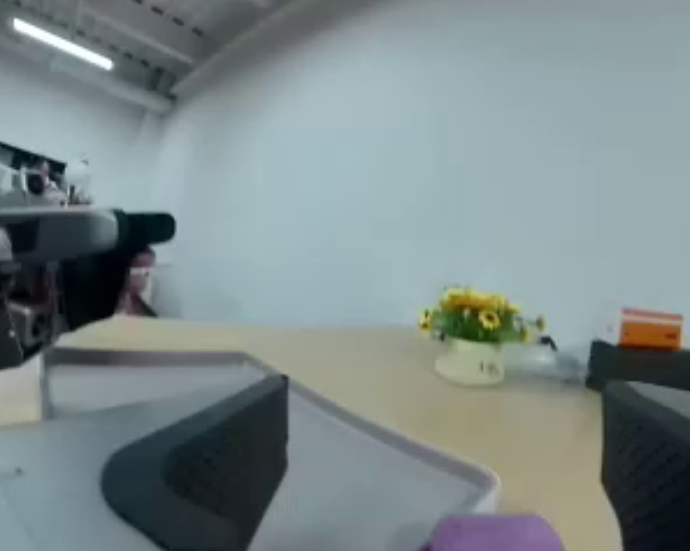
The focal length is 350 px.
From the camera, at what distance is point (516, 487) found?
0.276m

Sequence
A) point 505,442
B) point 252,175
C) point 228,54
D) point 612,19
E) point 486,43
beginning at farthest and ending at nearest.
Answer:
point 228,54
point 252,175
point 486,43
point 612,19
point 505,442

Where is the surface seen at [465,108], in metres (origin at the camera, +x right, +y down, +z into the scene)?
(0.400, -0.578, 1.065)

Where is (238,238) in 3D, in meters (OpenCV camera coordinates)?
(-0.652, -0.213, 2.177)

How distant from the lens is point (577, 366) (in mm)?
616

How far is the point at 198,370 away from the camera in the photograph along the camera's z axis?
449 millimetres

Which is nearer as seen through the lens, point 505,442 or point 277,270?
point 505,442

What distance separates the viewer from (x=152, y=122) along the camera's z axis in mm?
4341

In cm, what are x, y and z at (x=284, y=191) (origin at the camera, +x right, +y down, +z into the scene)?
(-32.7, -43.0, 185.0)

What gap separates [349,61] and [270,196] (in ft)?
2.743

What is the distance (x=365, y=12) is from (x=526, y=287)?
62.69 inches

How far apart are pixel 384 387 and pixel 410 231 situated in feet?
2.499

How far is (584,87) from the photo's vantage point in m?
0.758

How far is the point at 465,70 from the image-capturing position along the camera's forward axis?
1067mm

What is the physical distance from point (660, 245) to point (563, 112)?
48.2 centimetres

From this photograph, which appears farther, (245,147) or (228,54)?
(228,54)

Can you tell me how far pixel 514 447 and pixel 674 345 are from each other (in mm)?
452

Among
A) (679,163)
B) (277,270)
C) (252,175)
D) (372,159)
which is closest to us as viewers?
(679,163)

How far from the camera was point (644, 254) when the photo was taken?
25.75 inches

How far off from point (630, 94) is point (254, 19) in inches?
126.68

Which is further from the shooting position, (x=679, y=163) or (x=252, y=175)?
(x=252, y=175)

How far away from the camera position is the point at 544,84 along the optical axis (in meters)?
0.848

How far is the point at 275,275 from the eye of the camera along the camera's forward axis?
1833 mm
